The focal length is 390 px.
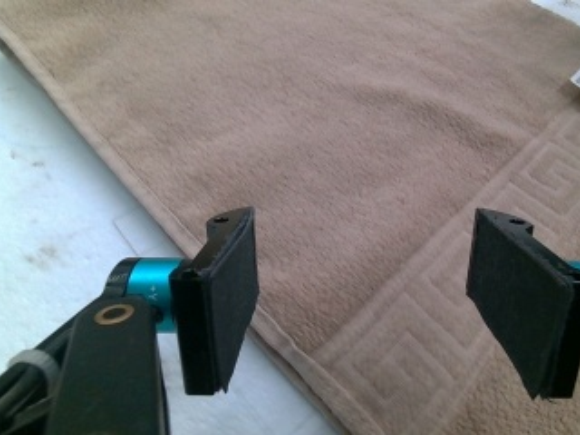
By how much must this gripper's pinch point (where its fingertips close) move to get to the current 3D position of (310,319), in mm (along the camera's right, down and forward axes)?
(-12, 33, 45)

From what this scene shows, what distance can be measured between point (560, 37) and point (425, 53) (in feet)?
0.392

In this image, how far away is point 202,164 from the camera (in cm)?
20.2

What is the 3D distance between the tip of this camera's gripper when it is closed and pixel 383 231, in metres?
0.077

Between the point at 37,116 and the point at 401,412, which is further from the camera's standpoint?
the point at 37,116

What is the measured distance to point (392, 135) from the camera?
0.221 m

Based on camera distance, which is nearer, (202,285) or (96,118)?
(202,285)

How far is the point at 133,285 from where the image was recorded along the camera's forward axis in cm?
8.1

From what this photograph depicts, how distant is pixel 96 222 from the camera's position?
0.183 meters

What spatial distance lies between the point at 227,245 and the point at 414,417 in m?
0.102

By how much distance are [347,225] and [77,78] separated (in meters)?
0.167

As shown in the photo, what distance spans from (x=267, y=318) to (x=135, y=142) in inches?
4.56

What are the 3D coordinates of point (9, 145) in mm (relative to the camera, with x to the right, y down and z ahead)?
(-139, -36, 209)

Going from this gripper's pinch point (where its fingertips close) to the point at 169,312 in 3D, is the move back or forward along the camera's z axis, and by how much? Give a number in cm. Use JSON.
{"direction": "back", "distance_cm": 3.3}

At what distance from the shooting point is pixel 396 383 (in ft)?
0.471

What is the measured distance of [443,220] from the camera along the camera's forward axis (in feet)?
0.623

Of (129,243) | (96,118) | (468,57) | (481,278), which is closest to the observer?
(481,278)

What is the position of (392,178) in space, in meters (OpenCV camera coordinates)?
(0.054, -0.021, 0.204)

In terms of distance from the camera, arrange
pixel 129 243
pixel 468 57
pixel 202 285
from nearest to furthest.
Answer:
pixel 202 285
pixel 129 243
pixel 468 57

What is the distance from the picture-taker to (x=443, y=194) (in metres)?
0.199

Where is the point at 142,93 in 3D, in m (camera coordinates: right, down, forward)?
(-0.081, -0.069, 0.225)

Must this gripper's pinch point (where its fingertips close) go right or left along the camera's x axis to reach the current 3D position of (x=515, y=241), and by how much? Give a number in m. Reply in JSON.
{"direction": "right", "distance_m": 0.028}

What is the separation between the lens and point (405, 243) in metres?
0.181

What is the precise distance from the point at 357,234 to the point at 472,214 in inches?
2.45

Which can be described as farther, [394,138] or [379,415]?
[394,138]

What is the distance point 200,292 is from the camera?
0.072 meters

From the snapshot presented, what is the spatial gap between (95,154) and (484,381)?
207mm
